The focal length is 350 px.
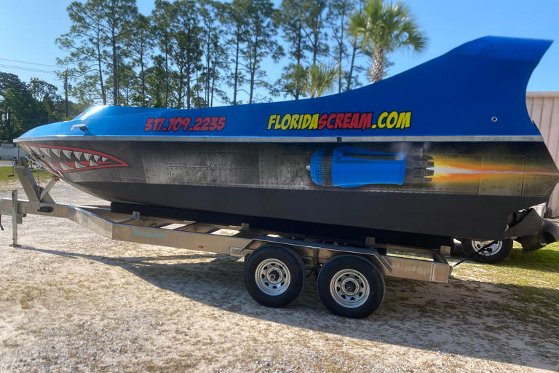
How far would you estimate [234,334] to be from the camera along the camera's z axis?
3225 millimetres

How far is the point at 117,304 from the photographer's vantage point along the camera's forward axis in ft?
12.3

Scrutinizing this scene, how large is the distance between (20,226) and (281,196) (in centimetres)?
633

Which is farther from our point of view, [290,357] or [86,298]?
[86,298]

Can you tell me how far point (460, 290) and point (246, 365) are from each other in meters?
3.40

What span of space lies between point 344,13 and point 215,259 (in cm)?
2359

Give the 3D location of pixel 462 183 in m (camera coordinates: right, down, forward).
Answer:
(1.80, -0.03, 3.49)

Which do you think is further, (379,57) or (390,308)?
(379,57)

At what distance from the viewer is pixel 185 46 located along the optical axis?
2528 centimetres

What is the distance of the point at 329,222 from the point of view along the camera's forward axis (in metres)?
3.97

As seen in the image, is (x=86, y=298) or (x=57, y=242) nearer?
(x=86, y=298)

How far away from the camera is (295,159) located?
3992mm

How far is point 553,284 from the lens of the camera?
204 inches

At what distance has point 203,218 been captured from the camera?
491cm

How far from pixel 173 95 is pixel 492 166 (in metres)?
25.2

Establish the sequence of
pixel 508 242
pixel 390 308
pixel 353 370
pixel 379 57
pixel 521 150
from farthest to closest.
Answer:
pixel 379 57 > pixel 508 242 > pixel 390 308 > pixel 521 150 > pixel 353 370

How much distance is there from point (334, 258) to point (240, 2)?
25.4 m

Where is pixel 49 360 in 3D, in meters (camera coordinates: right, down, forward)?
(-1.73, 1.31, 2.67)

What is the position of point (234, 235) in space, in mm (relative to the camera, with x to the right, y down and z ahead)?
(-556, 610, 4406)

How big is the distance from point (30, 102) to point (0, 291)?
68445 mm

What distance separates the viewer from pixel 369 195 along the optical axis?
3.74 metres

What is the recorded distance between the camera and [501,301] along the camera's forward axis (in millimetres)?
4383

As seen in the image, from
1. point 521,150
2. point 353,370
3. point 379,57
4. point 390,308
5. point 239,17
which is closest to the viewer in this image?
point 353,370
